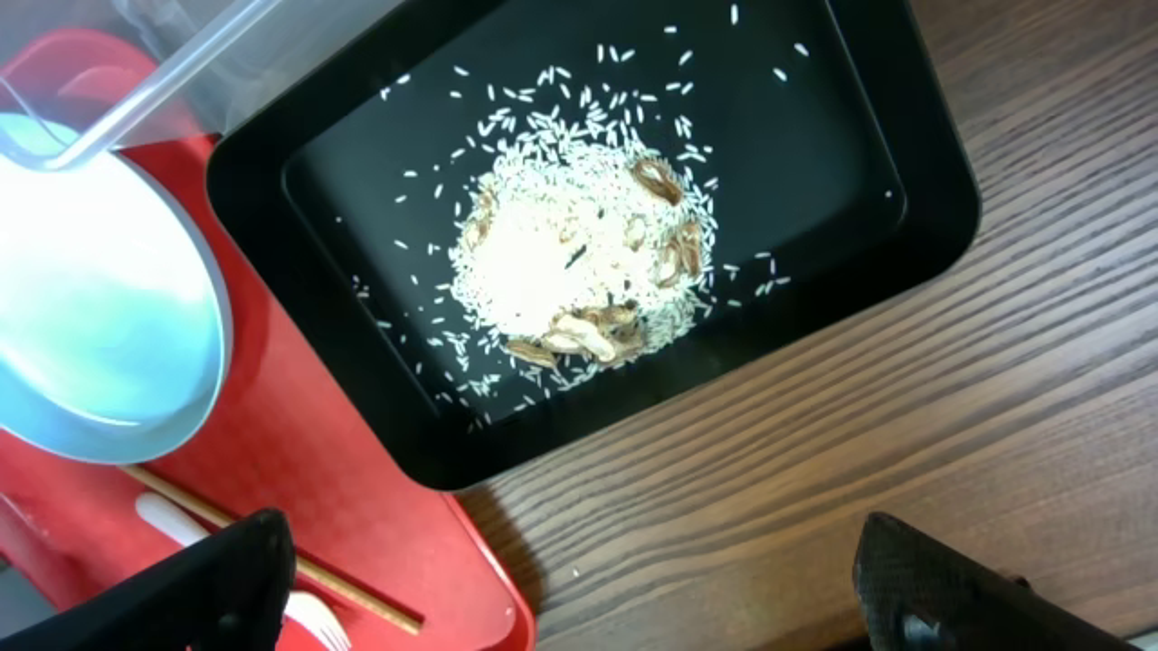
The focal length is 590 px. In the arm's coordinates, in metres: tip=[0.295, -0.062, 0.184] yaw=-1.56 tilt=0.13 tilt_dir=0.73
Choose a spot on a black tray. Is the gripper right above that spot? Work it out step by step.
Black tray: pixel (845, 196)
Spot straight below the gripper: (612, 270)
Error right in the image ≈ 0.100 m
Error up in the image ≈ 0.036 m
Image right, in the arm's axes = (cos(yaw), sin(yaw)) = (cos(-1.56), sin(-1.56)) = (0.011, -1.000)
Image up, in the arm's axes = (-sin(yaw), cos(yaw)) = (1.000, 0.011)
Move = error right × image right + error up × image up = 0.100 × (0.011, -1.000) + 0.036 × (1.000, 0.011) = (0.037, -0.100) m
Target = tip + move = (0.295, -0.062) + (0.037, -0.100) = (0.332, -0.162) m
Length of the move = √(0.037² + (-0.100)²) = 0.107 m
Lined up (within 0.02 m)? 0.107 ≥ 0.02, so no
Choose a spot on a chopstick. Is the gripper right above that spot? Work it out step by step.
Chopstick: pixel (190, 503)
Spot straight below the gripper: (612, 270)
Error right in the image ≈ -0.249 m
Error up in the image ≈ -0.151 m
Image right, in the arm's axes = (cos(yaw), sin(yaw)) = (cos(-1.56), sin(-1.56)) = (0.011, -1.000)
Image up, in the arm's axes = (-sin(yaw), cos(yaw)) = (1.000, 0.011)
Move = error right × image right + error up × image up = -0.249 × (0.011, -1.000) + (-0.151) × (1.000, 0.011) = (-0.154, 0.247) m
Target = tip + move = (0.295, -0.062) + (-0.154, 0.247) = (0.141, 0.185) m
Length of the move = √((-0.154)² + 0.247²) = 0.291 m
Lined up (within 0.02 m)? 0.291 ≥ 0.02, so no
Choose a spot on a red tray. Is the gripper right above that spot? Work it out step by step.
Red tray: pixel (283, 452)
Spot straight below the gripper: (612, 270)
Error right in the image ≈ -0.185 m
Error up in the image ≈ -0.115 m
Image right, in the arm's axes = (cos(yaw), sin(yaw)) = (cos(-1.56), sin(-1.56)) = (0.011, -1.000)
Image up, in the arm's axes = (-sin(yaw), cos(yaw)) = (1.000, 0.011)
Move = error right × image right + error up × image up = -0.185 × (0.011, -1.000) + (-0.115) × (1.000, 0.011) = (-0.117, 0.184) m
Target = tip + move = (0.295, -0.062) + (-0.117, 0.184) = (0.178, 0.122) m
Length of the move = √((-0.117)² + 0.184²) = 0.218 m
Lined up (within 0.02 m)? 0.218 ≥ 0.02, so no
